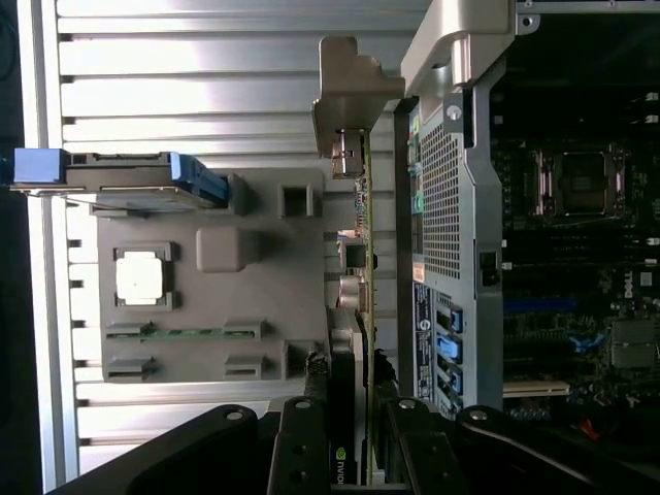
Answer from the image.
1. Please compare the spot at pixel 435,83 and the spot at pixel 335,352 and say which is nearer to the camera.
The spot at pixel 335,352.
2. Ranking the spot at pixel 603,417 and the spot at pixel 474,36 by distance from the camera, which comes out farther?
The spot at pixel 603,417.
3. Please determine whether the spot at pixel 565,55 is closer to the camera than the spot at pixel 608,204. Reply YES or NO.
YES.
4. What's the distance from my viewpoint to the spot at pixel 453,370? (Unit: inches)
10.5 inches.
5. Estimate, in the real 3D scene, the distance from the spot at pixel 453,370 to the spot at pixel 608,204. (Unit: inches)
9.9 inches.
